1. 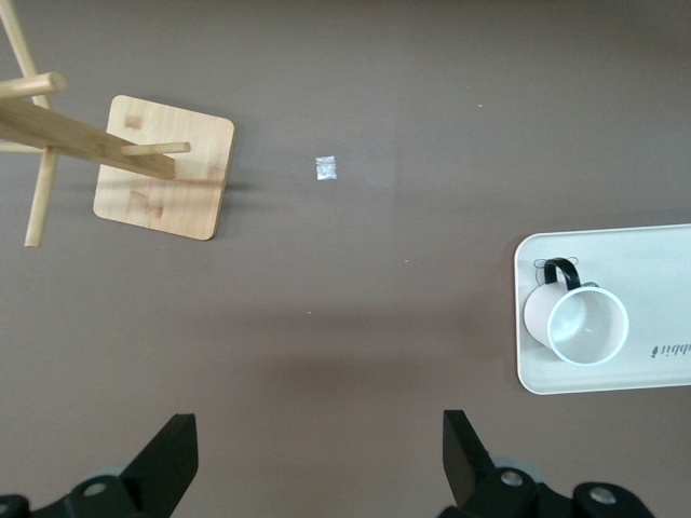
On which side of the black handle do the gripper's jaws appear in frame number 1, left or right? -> left
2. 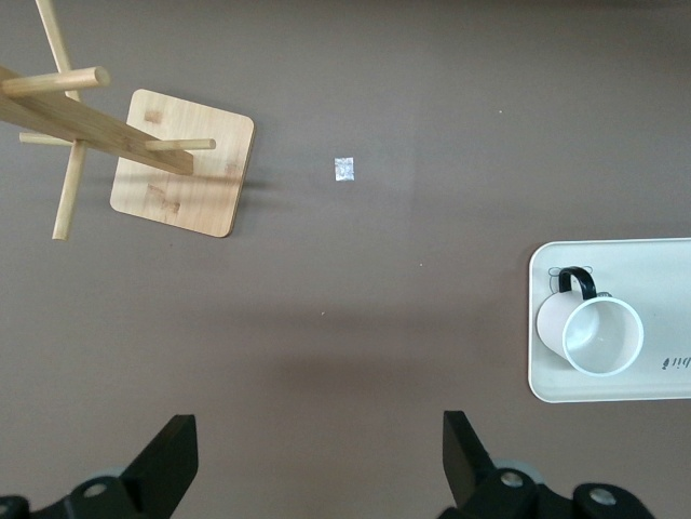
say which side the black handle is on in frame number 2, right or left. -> right
